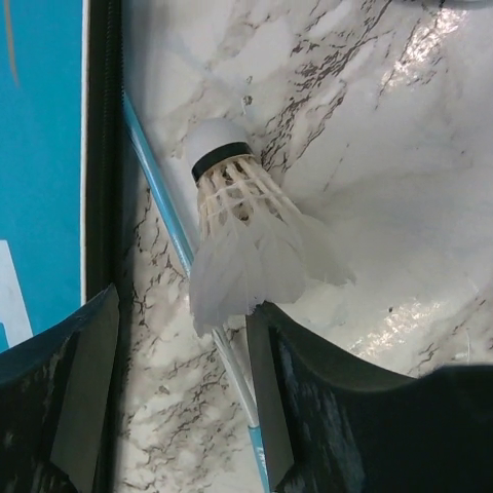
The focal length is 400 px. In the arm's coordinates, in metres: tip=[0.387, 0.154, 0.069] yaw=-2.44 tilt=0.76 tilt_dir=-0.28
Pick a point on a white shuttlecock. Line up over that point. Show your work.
White shuttlecock: pixel (262, 251)
Where the gripper would land: (182, 301)
Offset right in the picture ≈ 0.029 m
Offset up in the picture ≈ 0.022 m
Picture right, in the arm's axes = (cos(yaw), sin(yaw)) = (cos(-2.44), sin(-2.44)) = (-0.764, -0.645)
Picture up, in the arm's axes = (-sin(yaw), cos(yaw)) = (0.645, -0.764)
Move = offset right · picture right + offset up · picture up = 0.029 · (-0.764, -0.645) + 0.022 · (0.645, -0.764) = (-0.008, -0.036) m
Target = tip + move = (0.387, 0.154) + (-0.008, -0.036) = (0.379, 0.118) m
Length of the move = √((-0.008)² + (-0.036)²) = 0.037 m
Lined up before the move (within 0.02 m)? 0.037 ≥ 0.02, so no
